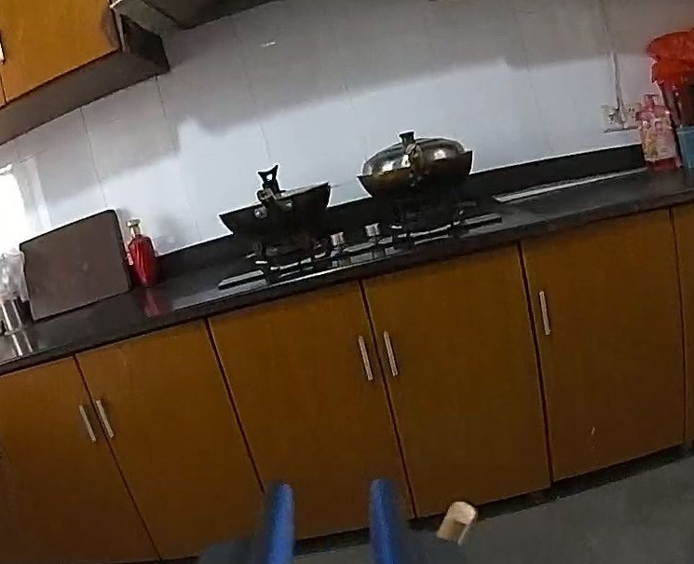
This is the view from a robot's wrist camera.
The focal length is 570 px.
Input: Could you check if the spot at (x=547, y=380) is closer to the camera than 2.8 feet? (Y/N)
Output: N
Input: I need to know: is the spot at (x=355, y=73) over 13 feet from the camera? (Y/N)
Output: N
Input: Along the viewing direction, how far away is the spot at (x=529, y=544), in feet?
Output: 4.1 feet
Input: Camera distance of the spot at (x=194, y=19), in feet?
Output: 5.4 feet
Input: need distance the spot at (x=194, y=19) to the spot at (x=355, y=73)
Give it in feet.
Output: 1.8 feet
